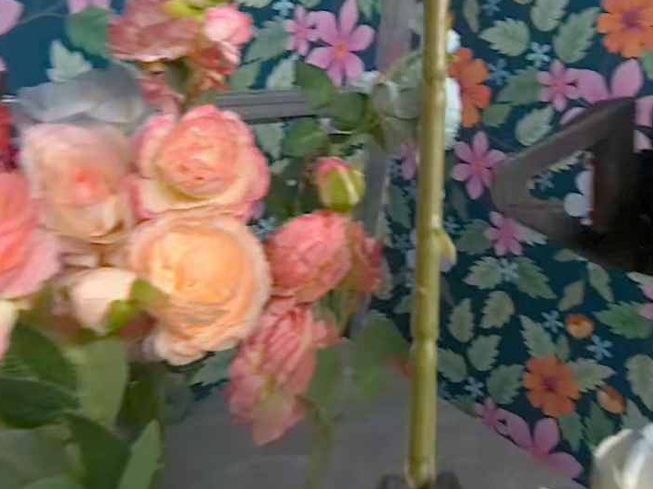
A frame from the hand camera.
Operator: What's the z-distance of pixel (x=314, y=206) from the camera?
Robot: Pixel (x=314, y=206) is at a depth of 39.3 cm.
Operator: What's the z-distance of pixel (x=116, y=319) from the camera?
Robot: Pixel (x=116, y=319) is at a depth of 29.5 cm.
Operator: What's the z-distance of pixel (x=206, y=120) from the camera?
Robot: Pixel (x=206, y=120) is at a depth of 36.5 cm.
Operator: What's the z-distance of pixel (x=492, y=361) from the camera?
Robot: Pixel (x=492, y=361) is at a depth of 100.7 cm.
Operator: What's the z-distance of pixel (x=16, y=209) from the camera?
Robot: Pixel (x=16, y=209) is at a depth of 20.8 cm.
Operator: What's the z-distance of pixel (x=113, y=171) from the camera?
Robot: Pixel (x=113, y=171) is at a depth of 35.4 cm.
